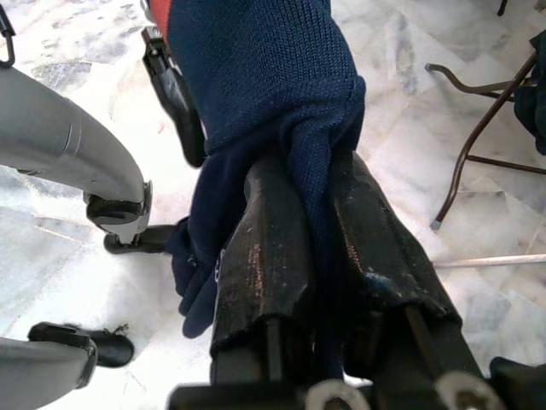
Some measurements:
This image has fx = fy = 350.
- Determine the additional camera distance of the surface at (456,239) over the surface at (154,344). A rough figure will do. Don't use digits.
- Twenty-three centimetres.
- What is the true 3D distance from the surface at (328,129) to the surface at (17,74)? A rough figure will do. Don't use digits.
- Thirty-seven centimetres.
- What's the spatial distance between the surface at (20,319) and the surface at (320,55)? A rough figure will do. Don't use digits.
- Ninety-six centimetres.
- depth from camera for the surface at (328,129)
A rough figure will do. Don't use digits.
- Eight centimetres.
